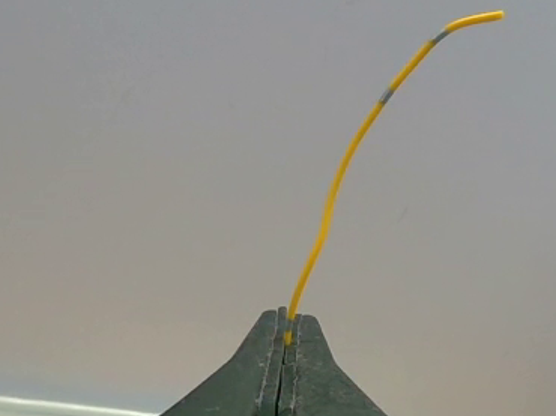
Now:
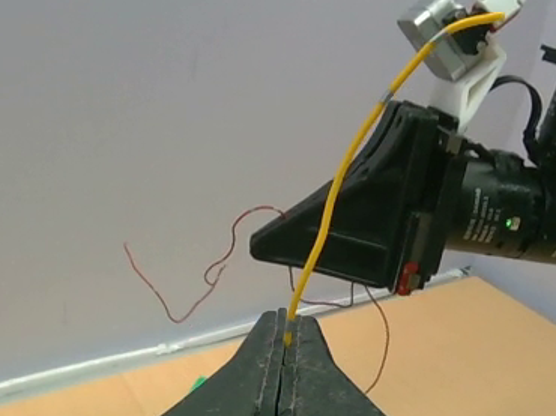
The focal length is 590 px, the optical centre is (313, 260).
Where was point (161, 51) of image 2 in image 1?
[383, 196]
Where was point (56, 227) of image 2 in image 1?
[242, 305]
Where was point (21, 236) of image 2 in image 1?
[214, 303]
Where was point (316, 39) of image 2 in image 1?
[514, 221]
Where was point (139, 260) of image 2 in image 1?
hidden
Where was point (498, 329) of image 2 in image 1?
out of view
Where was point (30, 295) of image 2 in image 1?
[199, 351]
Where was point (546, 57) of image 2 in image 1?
moved
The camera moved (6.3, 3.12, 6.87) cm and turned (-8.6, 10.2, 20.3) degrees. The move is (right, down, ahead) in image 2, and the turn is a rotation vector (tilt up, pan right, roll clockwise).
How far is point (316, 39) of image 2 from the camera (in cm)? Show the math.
Match in image 1: (514, 221)
Lens distortion: small
Corrected for the turn = (514, 221) rotated by (8.6, -10.2, -20.3) degrees = (368, 87)
Parallax in x = 368 - 316 = 52 px
Pixels from centre = 368 - 313 = 55 px
Depth = (focal length * move right - pixels from centre * move ahead) / parallax = (590 * 6.3 - 55 * 6.87) / 52 = (3717 - 377.85) / 52 = 3339.15 / 52 = 64.2 cm
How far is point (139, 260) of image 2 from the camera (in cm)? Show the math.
Match in image 1: hidden, so can't triangulate
Depth ≈ 63.9 cm
